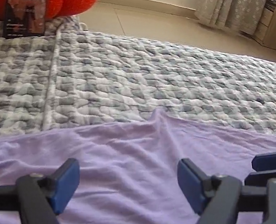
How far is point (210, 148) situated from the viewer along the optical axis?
10.70 inches

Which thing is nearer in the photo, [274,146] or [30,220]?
[30,220]

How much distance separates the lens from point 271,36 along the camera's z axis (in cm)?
232.3

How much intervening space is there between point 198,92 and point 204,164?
0.152 meters

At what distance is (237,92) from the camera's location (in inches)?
16.06

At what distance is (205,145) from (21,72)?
25.5cm

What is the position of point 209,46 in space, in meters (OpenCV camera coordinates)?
(0.548, -0.493, 1.886)

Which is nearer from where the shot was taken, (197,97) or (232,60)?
(197,97)

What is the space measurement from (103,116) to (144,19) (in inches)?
75.87

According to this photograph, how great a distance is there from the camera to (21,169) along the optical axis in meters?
0.188

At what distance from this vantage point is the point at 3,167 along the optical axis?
0.185 meters

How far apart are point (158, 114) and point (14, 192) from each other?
208 millimetres

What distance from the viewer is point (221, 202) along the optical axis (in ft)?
0.264

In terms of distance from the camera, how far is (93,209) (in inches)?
6.97

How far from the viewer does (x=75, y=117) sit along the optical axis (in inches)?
10.48

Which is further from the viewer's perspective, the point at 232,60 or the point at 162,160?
the point at 232,60

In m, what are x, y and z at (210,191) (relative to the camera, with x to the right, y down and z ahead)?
(0.028, 0.031, 0.096)
